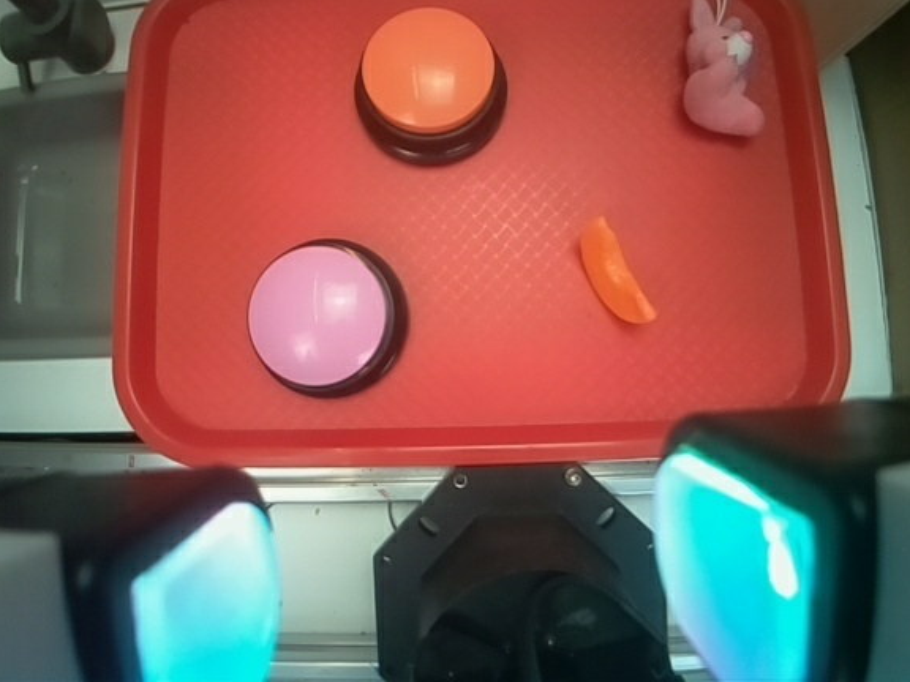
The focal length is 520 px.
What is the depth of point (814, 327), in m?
0.293
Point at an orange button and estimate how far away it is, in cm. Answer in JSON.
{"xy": [428, 73], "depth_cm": 27.2}
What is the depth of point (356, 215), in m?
0.299
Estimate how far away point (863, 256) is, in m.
0.306
